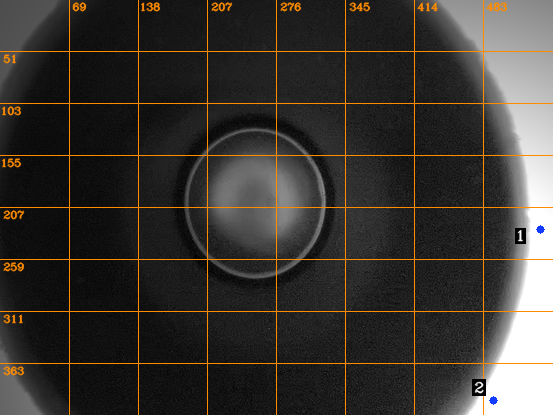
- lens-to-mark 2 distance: 160 millimeters
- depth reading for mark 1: 153 millimeters
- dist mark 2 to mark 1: 94 millimeters
